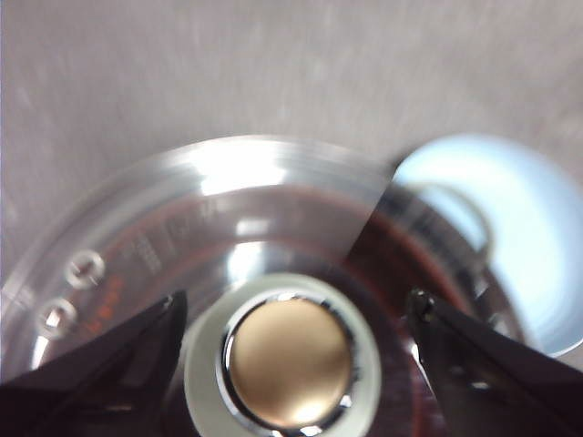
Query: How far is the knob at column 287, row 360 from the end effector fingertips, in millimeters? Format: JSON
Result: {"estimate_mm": 18}
